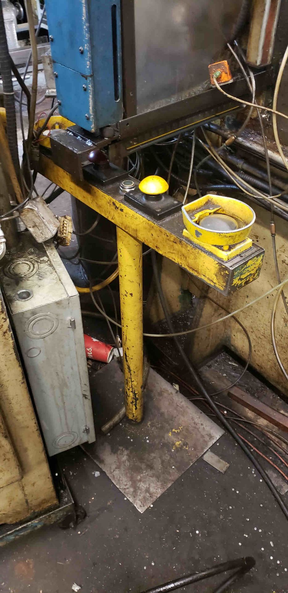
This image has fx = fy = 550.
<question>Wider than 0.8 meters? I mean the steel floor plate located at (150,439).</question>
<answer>no</answer>
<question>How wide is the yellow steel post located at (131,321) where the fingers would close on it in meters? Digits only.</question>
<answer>0.06</answer>
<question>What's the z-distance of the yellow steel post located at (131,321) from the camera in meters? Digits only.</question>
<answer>1.64</answer>
